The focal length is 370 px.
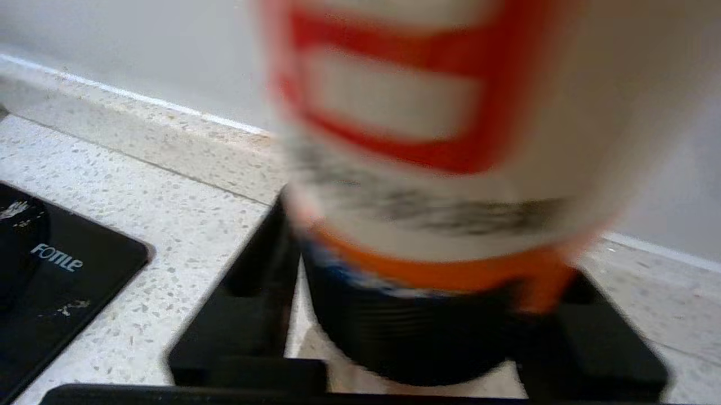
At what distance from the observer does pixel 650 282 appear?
0.628 ft

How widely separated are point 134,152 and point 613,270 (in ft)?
1.00

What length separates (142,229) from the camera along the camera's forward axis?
21.5 cm

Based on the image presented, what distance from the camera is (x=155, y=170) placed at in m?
0.25

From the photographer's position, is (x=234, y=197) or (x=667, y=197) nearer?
(x=667, y=197)

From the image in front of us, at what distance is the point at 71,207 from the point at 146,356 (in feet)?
0.39

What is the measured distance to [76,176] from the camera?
0.24m

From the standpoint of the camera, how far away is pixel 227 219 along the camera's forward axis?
224mm

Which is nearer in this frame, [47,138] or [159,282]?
[159,282]

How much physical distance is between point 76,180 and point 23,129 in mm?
81

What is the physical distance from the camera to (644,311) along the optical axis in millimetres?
182

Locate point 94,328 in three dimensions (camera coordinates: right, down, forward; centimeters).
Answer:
(-12.9, 5.8, 17.5)

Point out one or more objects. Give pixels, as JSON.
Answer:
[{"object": "orange-and-white soap bottle", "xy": [428, 168]}]

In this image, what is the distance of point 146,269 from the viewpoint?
197 millimetres

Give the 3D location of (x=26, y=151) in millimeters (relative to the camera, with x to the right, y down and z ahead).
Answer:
(-234, -40, 253)

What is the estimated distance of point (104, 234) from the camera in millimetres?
208

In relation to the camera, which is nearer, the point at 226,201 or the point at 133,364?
the point at 133,364

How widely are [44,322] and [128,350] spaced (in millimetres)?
45
